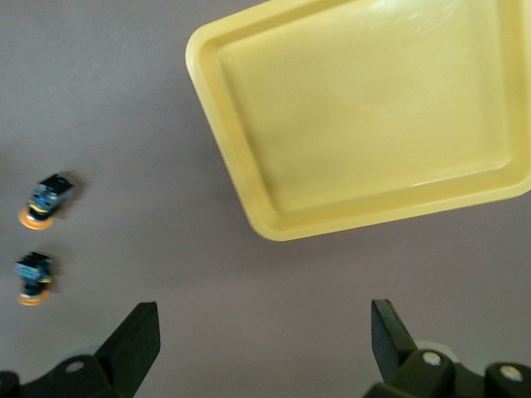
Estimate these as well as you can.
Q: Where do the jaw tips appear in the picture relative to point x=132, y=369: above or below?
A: The jaw tips appear above point x=132, y=369 in the picture.
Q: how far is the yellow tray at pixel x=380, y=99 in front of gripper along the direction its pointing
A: Something like 24.2 centimetres.
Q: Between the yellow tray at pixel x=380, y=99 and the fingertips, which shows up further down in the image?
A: In the image, the fingertips appear further down.
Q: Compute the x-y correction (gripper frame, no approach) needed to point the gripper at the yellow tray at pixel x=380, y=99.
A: Move the gripper 11.2 centimetres right and 11.5 centimetres up.
